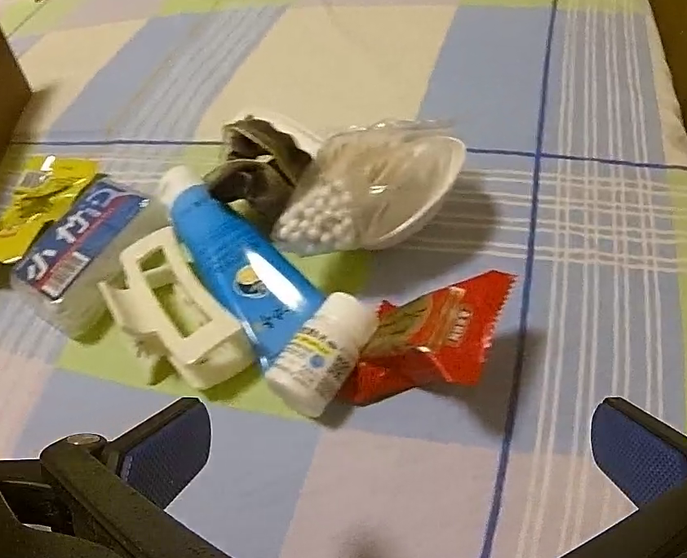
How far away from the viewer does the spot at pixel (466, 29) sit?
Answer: 41.8 cm
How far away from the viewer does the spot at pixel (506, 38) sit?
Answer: 40.1 cm
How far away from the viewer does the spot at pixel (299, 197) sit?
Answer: 26.9 cm
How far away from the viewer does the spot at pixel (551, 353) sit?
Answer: 25.2 cm
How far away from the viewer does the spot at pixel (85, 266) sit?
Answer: 29.4 cm
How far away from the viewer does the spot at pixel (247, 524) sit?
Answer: 23.0 cm
